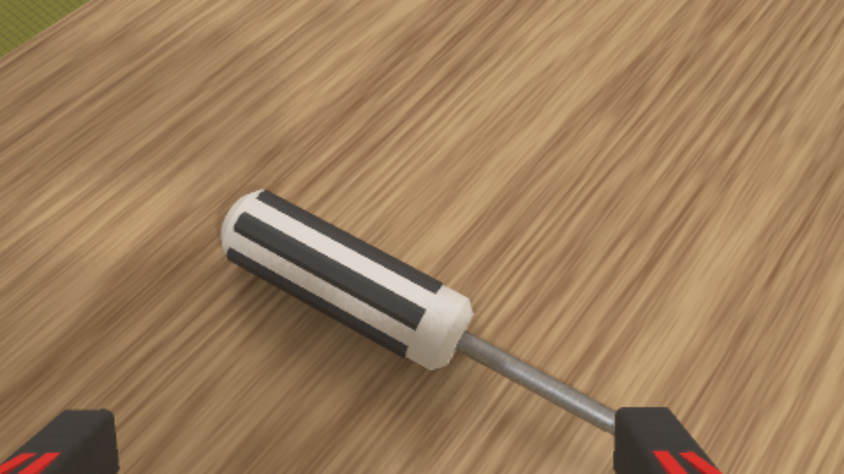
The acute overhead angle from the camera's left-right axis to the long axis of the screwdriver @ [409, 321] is 28°.
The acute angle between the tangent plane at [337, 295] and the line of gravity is 37°.
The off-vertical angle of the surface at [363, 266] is 82°.
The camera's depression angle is 62°.
